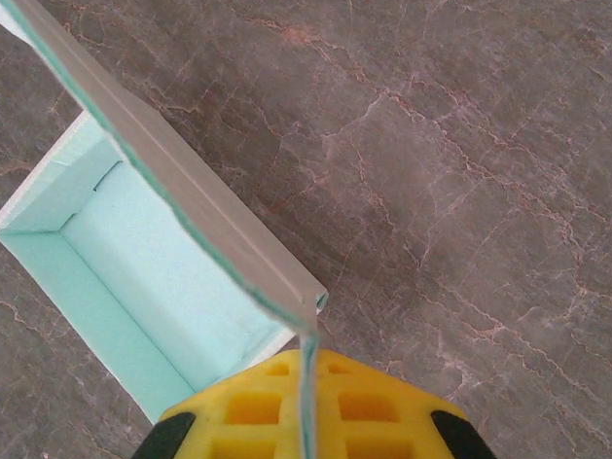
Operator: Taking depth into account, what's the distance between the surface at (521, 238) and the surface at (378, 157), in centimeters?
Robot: 8.6 cm
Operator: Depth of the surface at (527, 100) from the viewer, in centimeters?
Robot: 19.4 cm
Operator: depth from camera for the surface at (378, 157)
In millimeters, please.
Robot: 209 mm
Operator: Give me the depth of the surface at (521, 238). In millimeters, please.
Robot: 196 mm
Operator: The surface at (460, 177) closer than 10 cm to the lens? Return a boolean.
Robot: false
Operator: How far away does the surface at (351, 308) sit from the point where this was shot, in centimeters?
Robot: 21.2 cm
